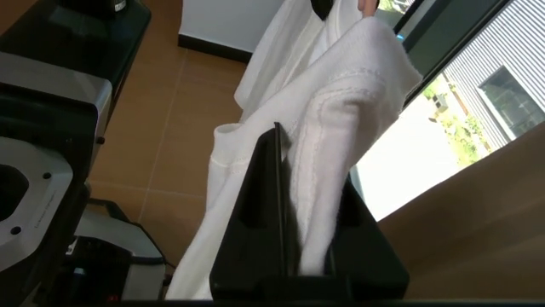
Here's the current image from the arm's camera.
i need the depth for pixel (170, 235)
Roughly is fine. about 44 inches
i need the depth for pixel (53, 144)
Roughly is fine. about 11 inches
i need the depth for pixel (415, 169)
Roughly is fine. about 47 inches
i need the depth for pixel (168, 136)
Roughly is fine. about 54 inches
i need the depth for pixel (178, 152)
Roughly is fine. about 52 inches
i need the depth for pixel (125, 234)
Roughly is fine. about 34 inches
